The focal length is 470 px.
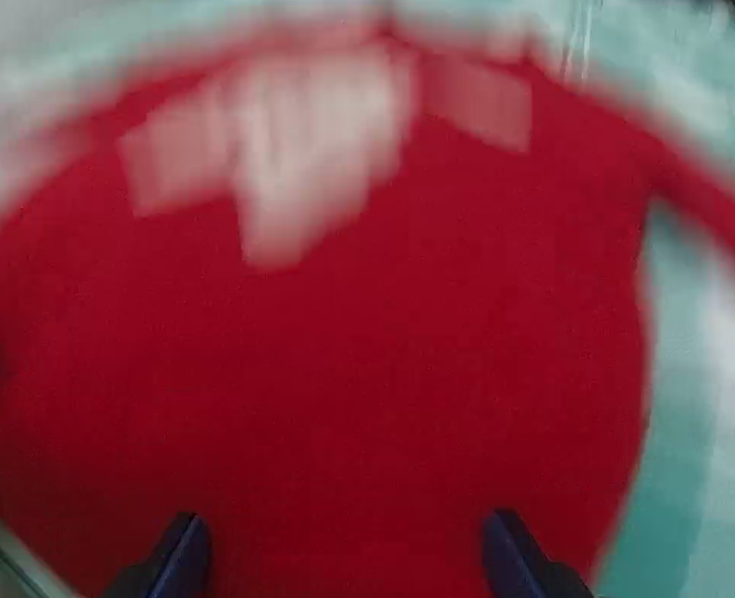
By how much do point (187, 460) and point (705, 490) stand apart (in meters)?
0.15

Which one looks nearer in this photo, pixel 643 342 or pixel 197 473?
pixel 197 473

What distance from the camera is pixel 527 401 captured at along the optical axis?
128 mm

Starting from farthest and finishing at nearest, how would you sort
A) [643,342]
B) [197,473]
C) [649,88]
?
[649,88], [643,342], [197,473]

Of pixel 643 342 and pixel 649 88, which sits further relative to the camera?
pixel 649 88

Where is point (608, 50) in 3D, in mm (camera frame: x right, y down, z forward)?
(243, -267, 389)

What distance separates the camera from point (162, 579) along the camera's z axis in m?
0.07

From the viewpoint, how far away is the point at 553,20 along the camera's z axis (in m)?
0.44

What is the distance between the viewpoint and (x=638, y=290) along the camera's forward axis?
153 millimetres

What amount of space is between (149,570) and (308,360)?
0.08 meters

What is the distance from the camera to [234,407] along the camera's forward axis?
0.423 feet

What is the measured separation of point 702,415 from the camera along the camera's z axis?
11.6 cm

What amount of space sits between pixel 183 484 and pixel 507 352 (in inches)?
4.03

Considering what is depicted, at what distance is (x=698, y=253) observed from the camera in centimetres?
16.8

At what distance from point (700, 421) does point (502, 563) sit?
80mm

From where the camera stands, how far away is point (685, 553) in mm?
88

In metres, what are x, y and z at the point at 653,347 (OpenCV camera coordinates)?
(0.095, 0.011, 0.136)

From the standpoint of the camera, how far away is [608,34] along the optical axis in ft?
1.48

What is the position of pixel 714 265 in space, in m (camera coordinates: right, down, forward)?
(0.150, -0.024, 0.165)

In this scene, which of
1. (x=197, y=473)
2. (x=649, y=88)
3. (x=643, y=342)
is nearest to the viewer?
(x=197, y=473)

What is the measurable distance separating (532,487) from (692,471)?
1.97 inches
